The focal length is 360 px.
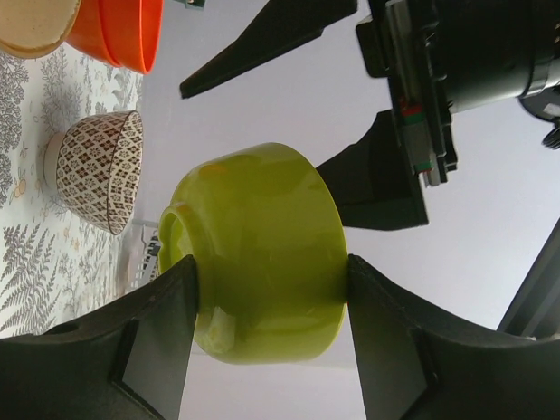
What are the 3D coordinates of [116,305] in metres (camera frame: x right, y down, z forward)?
(-0.042, 0.024, 0.089)

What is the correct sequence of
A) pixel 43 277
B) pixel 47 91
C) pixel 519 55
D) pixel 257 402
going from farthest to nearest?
1. pixel 257 402
2. pixel 43 277
3. pixel 47 91
4. pixel 519 55

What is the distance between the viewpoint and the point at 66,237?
365mm

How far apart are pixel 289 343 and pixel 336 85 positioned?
22.80 inches

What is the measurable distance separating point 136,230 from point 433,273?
2.233 ft

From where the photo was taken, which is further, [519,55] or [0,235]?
[0,235]

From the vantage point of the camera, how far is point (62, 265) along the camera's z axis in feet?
1.209

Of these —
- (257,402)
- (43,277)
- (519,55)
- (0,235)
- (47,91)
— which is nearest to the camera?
(519,55)

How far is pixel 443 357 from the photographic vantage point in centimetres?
6.0

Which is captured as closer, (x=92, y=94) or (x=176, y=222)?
(x=176, y=222)

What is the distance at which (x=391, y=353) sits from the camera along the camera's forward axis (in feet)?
0.286

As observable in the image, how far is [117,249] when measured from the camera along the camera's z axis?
0.595 meters

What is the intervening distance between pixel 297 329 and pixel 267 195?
5.3 centimetres

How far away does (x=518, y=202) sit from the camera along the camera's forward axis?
0.788 m

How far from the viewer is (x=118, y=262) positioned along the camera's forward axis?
0.622 meters

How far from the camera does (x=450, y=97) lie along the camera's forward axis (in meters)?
0.156

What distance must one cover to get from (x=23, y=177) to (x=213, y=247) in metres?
0.219

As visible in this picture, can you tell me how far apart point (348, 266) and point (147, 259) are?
0.534m

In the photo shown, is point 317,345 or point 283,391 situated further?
point 283,391

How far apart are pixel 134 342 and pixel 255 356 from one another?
73mm

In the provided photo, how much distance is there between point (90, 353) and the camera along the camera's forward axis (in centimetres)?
5.9

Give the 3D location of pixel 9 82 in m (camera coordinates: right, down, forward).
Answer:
(-0.177, -0.083, 0.230)

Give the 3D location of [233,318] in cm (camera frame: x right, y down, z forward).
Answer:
(-1.7, 4.1, 13.4)
